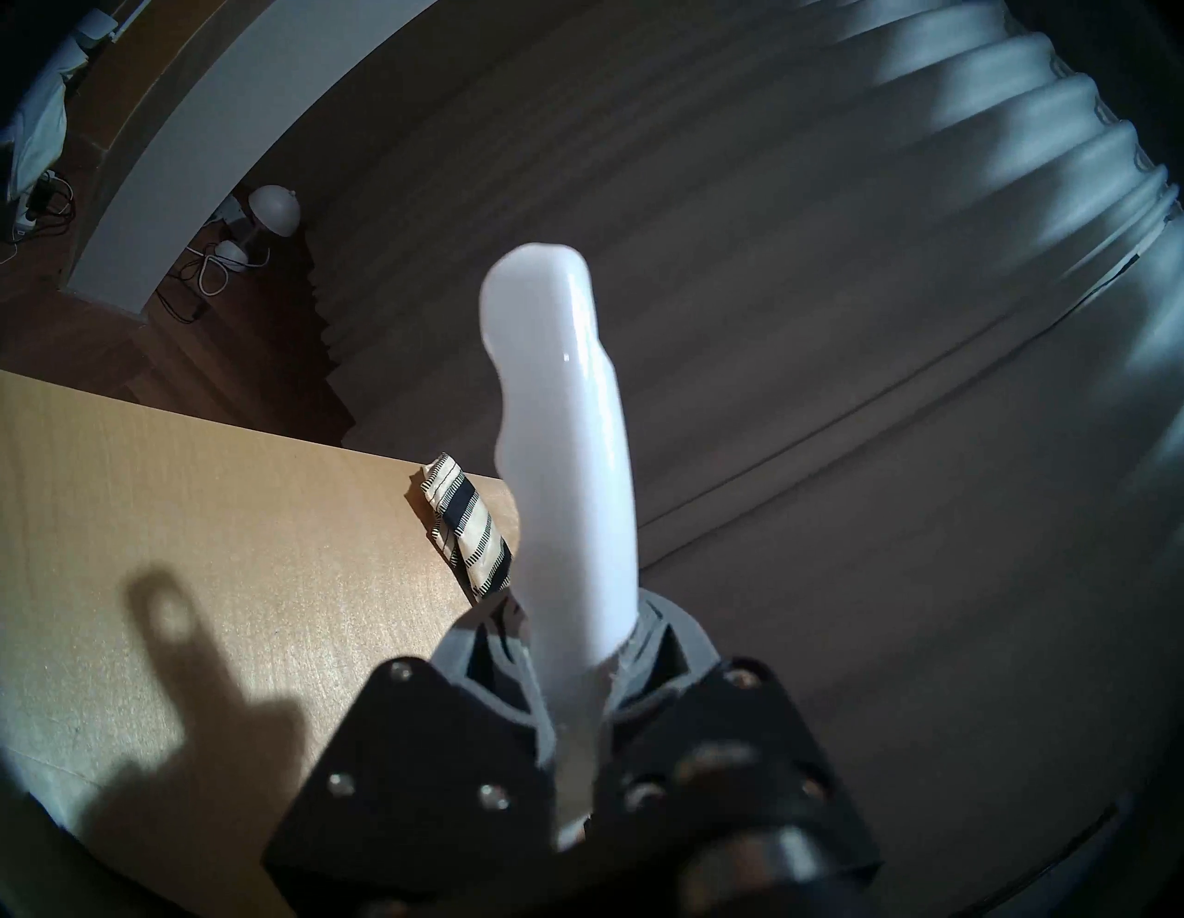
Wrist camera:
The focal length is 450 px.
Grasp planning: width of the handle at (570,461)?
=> 25 mm
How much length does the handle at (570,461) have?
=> 87 mm
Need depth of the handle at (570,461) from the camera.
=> 86 mm
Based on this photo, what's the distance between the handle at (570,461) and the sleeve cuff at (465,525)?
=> 222 mm
